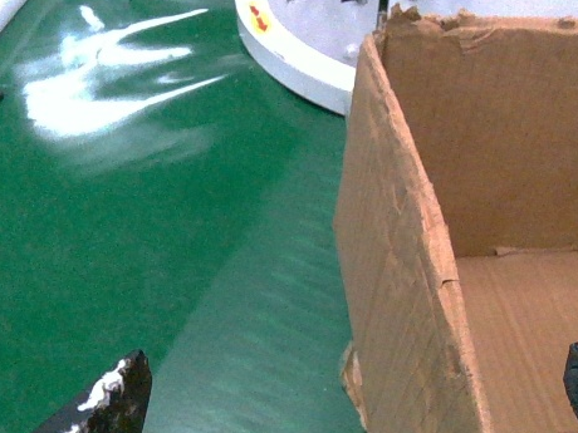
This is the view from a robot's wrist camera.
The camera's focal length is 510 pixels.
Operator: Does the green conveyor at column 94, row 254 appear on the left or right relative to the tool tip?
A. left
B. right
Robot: A
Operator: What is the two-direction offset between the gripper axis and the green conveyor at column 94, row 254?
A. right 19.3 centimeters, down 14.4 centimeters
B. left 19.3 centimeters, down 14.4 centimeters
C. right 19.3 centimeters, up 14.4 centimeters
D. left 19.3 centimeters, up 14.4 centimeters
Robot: B
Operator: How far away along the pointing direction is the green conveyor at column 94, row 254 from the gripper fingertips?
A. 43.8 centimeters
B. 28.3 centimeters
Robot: B
